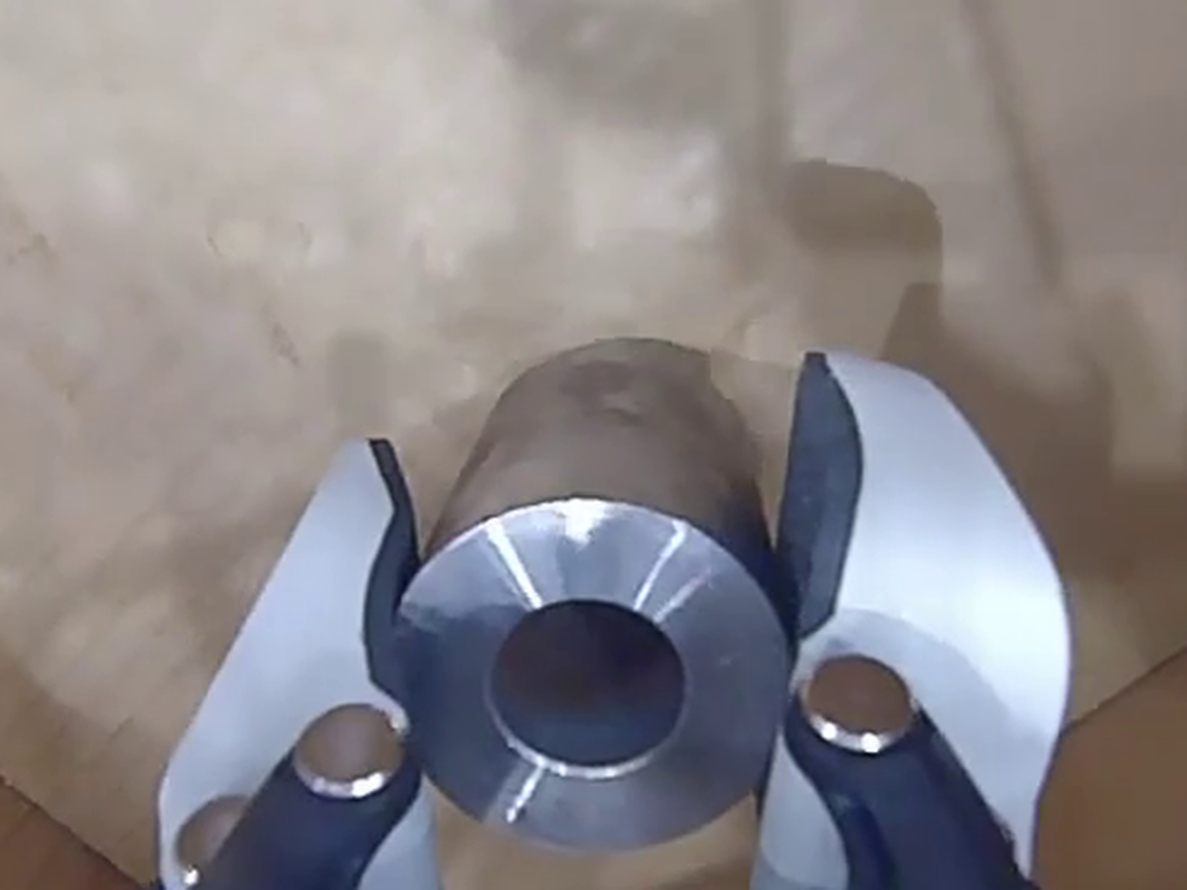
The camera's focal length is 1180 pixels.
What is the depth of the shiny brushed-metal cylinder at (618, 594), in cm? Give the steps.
True size ≈ 3.3 cm
Edge pixels: (402, 635), (775, 565)
Apparent size = √((775 - 402)² + (635 - 565)²) = 380 px
Depth = focal length · true size / apparent size = 1180 · 3.3 / 380 = 10.2 cm
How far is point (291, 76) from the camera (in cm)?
14.8
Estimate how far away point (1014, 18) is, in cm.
13.6
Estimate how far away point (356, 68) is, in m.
0.15
